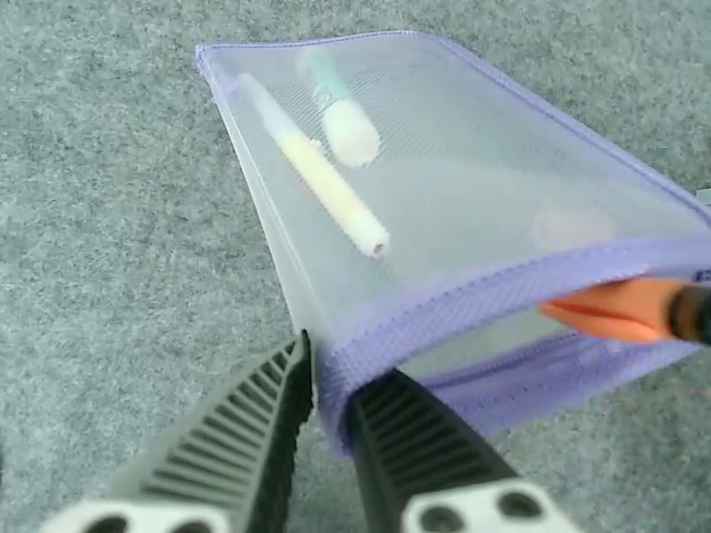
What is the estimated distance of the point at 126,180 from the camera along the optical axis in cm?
25.3

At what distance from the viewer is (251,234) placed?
26.5 centimetres

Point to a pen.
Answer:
(317, 179)

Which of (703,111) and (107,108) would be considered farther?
(703,111)

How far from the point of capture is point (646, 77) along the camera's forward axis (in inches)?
11.89

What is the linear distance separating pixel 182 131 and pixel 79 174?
0.054 meters

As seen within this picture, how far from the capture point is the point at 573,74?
0.294 meters

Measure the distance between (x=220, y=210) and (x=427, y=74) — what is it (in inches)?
4.89

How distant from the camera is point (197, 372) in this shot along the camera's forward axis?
0.858ft

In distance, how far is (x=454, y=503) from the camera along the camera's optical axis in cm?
7.2

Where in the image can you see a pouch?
(444, 222)

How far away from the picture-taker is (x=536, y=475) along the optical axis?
29.8cm

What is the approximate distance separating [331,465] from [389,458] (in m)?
0.203

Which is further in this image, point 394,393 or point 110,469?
point 110,469

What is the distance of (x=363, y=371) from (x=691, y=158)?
30.3cm

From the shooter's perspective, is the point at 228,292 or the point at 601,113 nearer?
the point at 228,292

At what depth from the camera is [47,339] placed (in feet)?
0.815

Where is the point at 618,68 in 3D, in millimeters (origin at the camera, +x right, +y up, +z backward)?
(157, 118, -299)

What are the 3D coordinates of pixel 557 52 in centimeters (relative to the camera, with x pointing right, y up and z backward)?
(11.7, 12.4, -29.2)
